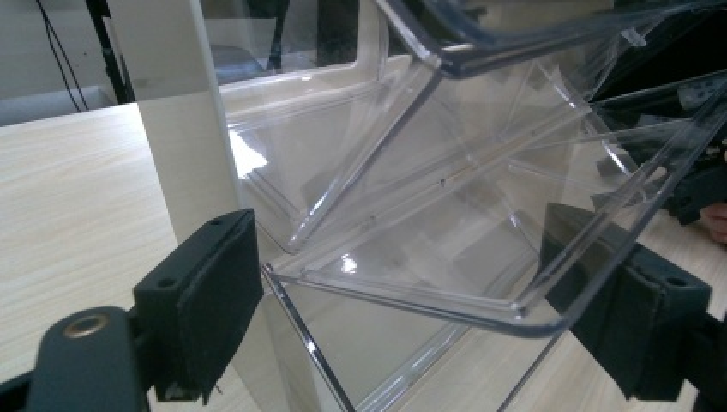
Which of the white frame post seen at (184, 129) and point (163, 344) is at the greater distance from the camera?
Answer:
The white frame post seen at (184, 129).
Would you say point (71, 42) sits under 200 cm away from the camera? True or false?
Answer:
True.
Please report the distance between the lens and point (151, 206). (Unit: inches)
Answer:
12 in.
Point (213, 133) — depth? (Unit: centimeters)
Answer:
10 cm.
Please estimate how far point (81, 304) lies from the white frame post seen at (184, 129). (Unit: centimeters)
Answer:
19 cm.
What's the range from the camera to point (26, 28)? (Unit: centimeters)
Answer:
114 cm.
